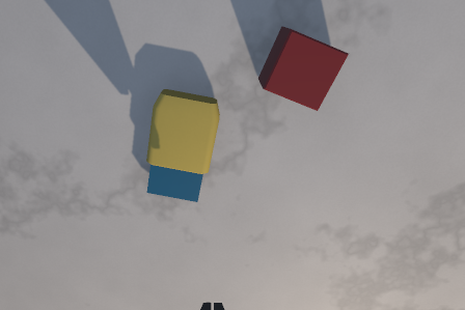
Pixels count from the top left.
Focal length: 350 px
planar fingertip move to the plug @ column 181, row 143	Left 14 mm, then up 53 mm.
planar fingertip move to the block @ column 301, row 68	Right 29 mm, then up 86 mm.
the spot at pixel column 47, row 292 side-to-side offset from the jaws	Left 94 mm.
